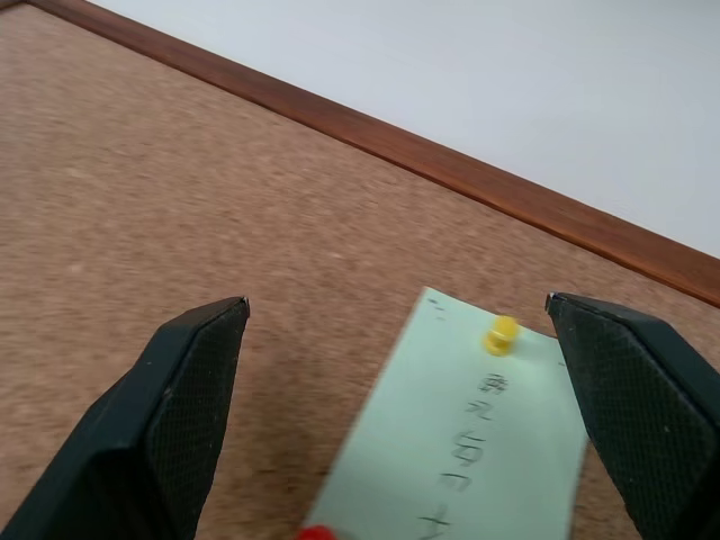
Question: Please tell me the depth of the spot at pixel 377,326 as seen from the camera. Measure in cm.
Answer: 12.2 centimetres.

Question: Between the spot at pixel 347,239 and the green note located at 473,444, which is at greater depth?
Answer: The spot at pixel 347,239.

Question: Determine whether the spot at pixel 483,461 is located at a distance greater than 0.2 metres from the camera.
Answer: No.

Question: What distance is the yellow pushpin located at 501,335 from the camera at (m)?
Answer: 0.111 metres.

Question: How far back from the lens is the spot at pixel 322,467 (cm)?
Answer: 10.0 centimetres.

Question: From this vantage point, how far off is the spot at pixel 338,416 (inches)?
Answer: 4.2 inches.

